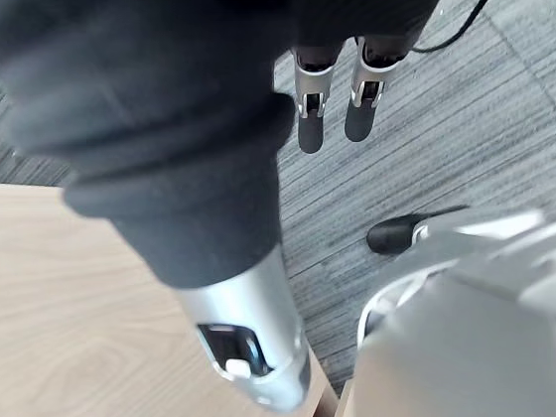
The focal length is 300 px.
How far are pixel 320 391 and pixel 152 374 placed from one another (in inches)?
16.07

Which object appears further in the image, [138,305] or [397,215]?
[397,215]

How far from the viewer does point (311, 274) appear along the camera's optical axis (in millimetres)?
641

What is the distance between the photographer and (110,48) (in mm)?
41

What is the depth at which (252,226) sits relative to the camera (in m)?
0.061

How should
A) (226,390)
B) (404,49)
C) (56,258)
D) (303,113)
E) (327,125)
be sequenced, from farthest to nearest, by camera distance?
(327,125)
(226,390)
(56,258)
(303,113)
(404,49)

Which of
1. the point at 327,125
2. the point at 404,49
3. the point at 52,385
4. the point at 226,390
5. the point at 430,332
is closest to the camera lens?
the point at 404,49

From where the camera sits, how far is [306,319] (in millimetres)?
646

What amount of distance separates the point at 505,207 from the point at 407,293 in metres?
0.460

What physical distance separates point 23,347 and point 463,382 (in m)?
0.294

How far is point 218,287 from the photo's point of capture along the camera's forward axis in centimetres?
6.1

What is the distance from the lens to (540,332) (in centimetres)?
12.8

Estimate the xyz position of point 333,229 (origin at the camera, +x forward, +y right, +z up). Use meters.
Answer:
(0.622, 0.113, -0.044)

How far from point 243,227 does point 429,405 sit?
4.85 inches

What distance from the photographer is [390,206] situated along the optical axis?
0.582 meters

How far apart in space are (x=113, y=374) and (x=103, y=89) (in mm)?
310

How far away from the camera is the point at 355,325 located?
0.607 metres

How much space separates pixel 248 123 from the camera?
53mm

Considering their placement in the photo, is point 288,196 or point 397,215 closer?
point 397,215

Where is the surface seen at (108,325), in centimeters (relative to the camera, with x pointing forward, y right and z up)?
(28.9, -16.7, -11.5)

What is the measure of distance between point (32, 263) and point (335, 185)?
0.502 m

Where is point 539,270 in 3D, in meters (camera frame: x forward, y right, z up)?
(0.149, 0.127, -0.030)

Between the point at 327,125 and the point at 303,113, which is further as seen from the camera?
the point at 327,125
